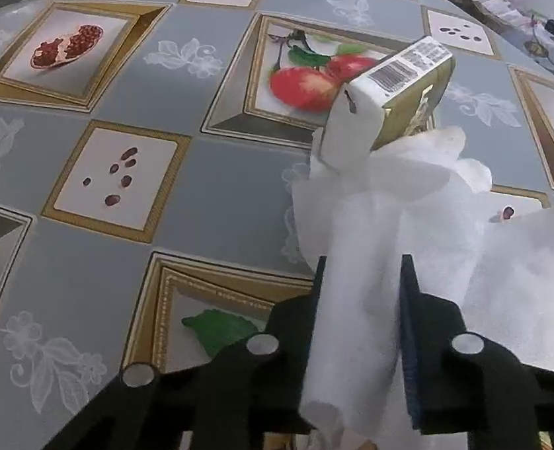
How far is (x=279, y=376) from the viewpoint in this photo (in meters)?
0.078

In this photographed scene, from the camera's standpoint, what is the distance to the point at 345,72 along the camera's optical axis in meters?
0.254

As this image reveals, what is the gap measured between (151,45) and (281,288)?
20.2 centimetres

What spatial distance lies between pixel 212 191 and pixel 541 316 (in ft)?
0.517

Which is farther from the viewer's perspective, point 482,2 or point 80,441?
point 482,2

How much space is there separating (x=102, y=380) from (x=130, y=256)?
0.059 metres

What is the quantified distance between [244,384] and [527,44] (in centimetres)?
144.9

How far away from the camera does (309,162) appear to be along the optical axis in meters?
0.211

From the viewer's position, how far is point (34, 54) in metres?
0.262

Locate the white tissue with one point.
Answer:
[398,238]

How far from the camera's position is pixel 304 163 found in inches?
8.28

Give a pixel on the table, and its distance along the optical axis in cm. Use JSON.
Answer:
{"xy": [114, 252], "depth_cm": 18.0}

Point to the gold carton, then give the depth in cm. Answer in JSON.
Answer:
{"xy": [391, 106], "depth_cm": 15.7}

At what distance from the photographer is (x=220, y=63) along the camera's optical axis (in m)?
0.254

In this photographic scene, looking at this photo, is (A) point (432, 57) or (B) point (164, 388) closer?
(B) point (164, 388)

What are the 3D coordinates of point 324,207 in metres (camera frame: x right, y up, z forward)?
(0.021, 0.008, 0.177)

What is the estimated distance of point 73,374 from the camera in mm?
149

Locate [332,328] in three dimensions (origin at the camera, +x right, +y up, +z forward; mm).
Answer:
(12, -24, 91)

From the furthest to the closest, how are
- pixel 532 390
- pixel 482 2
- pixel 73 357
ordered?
pixel 482 2, pixel 73 357, pixel 532 390

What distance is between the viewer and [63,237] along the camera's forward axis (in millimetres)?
183
